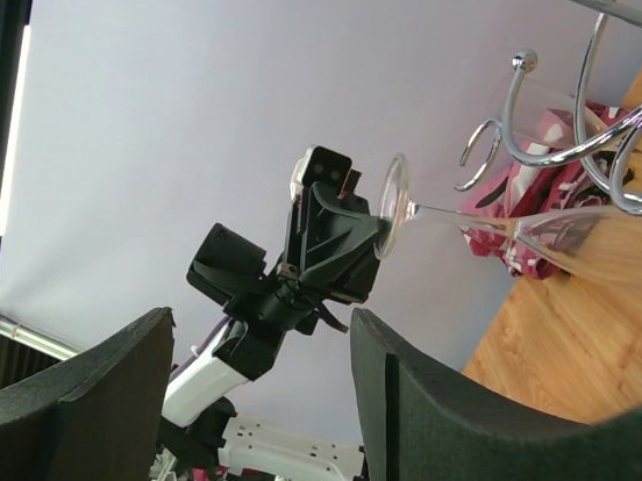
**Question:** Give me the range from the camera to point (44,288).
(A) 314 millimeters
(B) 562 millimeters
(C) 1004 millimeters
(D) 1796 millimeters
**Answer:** C

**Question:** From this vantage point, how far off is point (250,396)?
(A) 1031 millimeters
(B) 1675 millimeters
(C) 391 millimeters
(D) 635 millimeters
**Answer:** A

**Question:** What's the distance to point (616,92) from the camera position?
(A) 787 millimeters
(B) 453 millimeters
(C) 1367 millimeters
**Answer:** A

